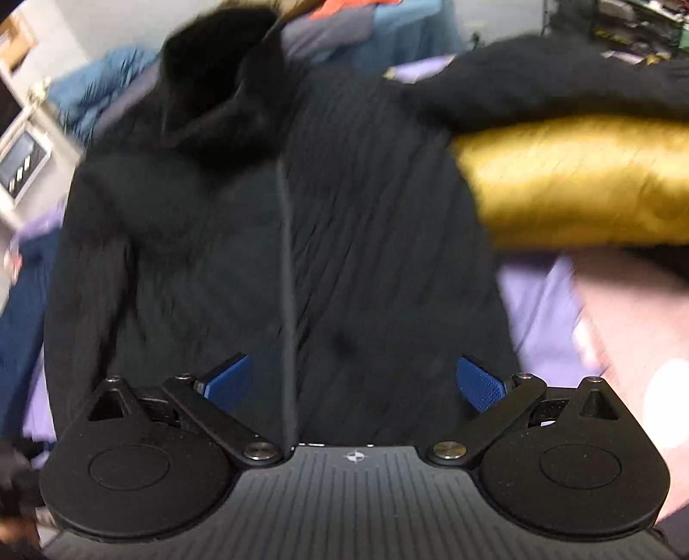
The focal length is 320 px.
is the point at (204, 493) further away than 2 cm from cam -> yes
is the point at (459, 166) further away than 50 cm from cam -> no
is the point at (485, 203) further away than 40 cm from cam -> no
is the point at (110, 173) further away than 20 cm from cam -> yes
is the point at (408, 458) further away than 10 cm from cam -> no
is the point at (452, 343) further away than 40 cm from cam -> no
